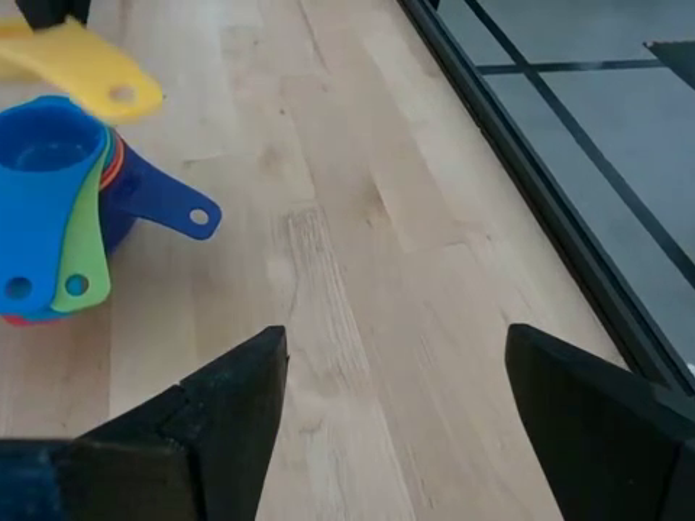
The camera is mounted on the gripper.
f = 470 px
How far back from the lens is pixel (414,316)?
Maybe 29.2 centimeters.
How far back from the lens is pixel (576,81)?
Maybe 213.3 centimeters.
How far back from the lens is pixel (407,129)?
Maybe 40.3 centimeters.
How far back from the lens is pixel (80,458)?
Maybe 3.8 centimeters.
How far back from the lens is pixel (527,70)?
Maybe 215.8 centimeters.
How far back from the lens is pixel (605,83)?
Maybe 214.3 centimeters.
